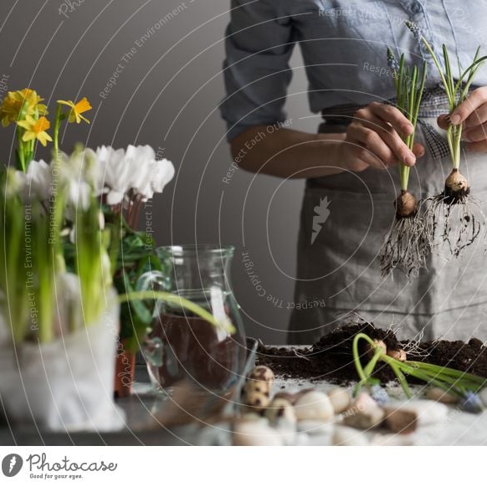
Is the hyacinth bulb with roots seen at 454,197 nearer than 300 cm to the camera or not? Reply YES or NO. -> YES
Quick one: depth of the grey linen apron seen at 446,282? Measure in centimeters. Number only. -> 164.4
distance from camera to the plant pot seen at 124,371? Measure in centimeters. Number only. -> 115.2
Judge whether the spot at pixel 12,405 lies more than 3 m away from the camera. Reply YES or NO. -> NO
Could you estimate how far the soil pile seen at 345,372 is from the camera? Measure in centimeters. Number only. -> 125.8
